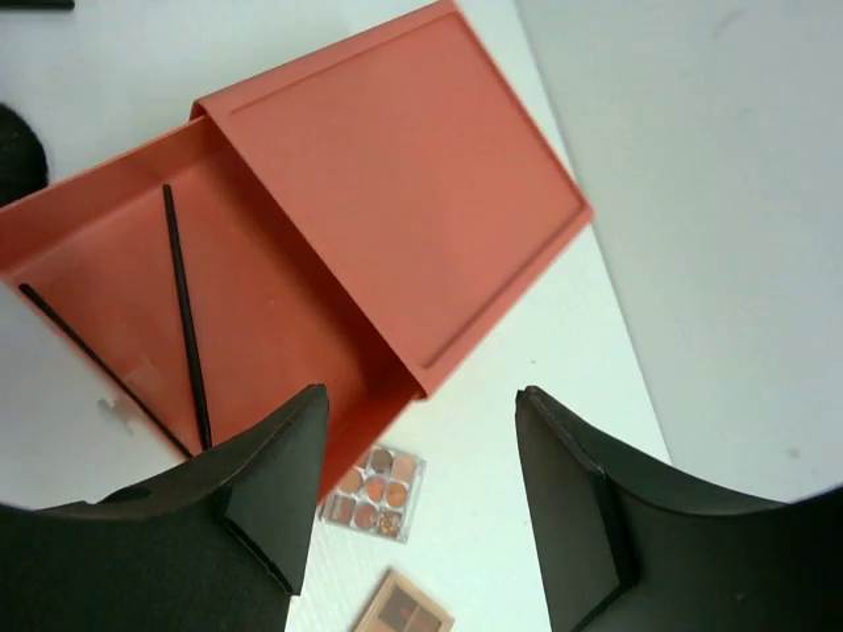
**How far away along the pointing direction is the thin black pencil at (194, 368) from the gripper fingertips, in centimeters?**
roughly 8.5 centimeters

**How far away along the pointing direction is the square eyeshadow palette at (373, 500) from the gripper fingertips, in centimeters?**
roughly 7.6 centimeters

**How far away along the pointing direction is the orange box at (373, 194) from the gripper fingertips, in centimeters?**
roughly 15.7 centimeters

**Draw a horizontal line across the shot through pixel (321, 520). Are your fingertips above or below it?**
above

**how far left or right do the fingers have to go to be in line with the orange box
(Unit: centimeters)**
2.7 centimeters to the left

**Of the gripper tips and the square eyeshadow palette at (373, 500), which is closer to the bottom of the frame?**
the square eyeshadow palette at (373, 500)

